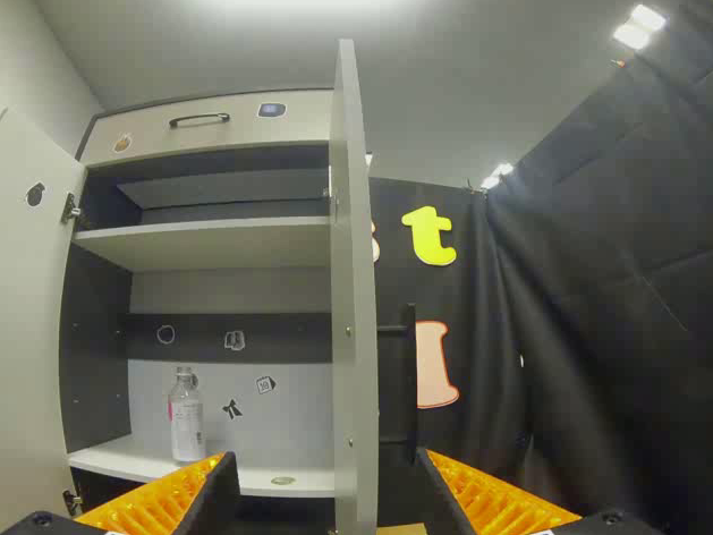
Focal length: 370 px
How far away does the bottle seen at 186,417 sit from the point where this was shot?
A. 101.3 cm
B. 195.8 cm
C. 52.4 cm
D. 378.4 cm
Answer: C
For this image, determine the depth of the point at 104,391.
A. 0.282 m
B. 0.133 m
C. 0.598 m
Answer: C
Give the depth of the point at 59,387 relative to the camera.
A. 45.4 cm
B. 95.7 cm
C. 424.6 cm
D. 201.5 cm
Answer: A
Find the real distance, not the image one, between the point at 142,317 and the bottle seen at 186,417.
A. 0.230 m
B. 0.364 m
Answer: B
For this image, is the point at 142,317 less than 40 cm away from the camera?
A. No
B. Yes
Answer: A
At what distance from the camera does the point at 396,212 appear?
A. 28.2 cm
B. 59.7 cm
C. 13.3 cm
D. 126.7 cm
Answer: D
